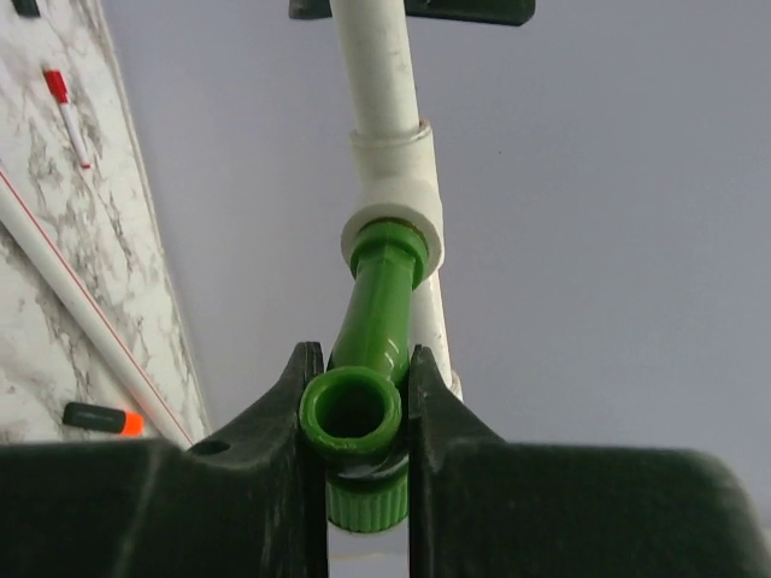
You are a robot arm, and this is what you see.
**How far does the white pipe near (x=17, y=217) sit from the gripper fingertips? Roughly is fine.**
~44 cm

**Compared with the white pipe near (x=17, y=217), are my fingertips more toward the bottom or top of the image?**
bottom

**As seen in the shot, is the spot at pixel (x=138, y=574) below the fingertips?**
yes

